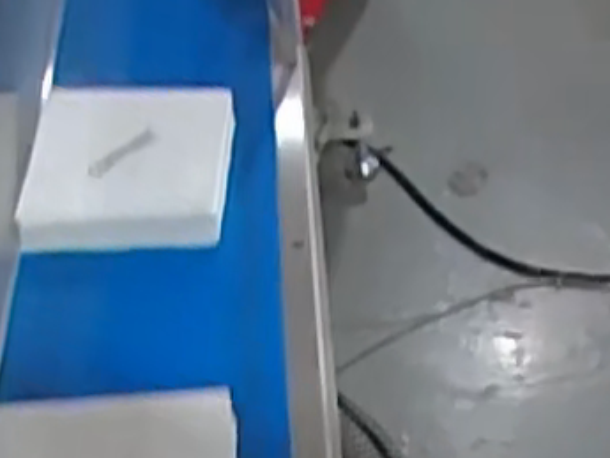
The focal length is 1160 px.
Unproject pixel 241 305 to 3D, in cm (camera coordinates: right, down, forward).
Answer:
(-3.7, 4.5, 69.8)

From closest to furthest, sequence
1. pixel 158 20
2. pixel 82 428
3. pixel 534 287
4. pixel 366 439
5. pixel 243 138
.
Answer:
pixel 82 428, pixel 243 138, pixel 158 20, pixel 366 439, pixel 534 287

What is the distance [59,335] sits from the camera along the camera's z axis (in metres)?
0.70

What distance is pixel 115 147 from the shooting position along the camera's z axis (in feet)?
2.40

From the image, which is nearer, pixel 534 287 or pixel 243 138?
pixel 243 138

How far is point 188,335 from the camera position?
69.6 cm

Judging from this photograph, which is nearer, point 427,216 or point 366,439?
point 366,439

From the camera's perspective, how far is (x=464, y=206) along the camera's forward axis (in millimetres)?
1913

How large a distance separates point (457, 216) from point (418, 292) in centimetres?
19.4

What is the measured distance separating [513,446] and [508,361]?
0.425 ft

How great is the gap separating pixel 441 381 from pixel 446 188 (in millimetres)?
414

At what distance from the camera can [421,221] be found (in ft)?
6.24

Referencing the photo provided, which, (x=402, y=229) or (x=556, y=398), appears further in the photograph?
(x=402, y=229)

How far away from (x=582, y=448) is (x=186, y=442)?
114.3 centimetres

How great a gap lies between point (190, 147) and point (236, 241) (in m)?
0.07

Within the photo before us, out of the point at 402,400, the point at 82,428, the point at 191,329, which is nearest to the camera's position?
the point at 82,428

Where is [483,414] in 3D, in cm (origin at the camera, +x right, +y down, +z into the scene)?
(25.1, 26.2, 161.7)

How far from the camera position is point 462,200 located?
6.295ft

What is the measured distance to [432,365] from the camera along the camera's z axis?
165.1 cm

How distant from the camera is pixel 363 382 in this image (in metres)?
1.61

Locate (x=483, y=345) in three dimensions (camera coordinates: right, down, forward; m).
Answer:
(0.260, 0.170, 1.678)

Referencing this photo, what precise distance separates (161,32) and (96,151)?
0.727ft

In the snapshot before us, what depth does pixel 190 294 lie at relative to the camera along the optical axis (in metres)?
0.70
